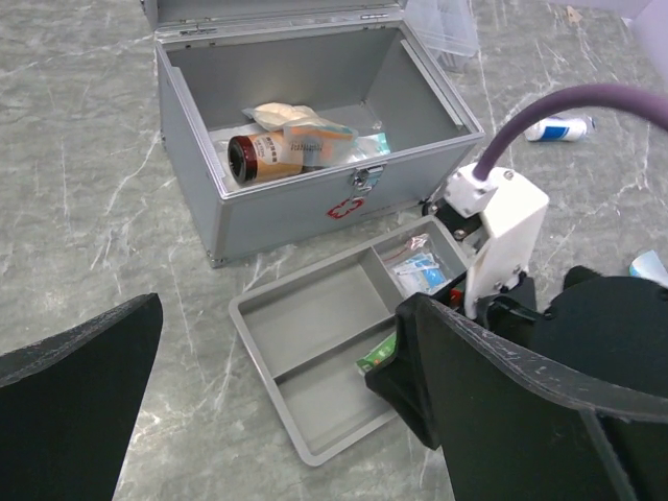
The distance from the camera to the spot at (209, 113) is eighteen inches.
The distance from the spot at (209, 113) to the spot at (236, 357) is ten inches.
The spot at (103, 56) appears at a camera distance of nineteen inches.
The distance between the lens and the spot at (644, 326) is six inches.
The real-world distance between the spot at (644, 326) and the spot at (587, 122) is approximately twenty-three inches.
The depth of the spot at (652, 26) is thirty-four inches.
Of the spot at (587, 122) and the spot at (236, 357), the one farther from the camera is the spot at (587, 122).
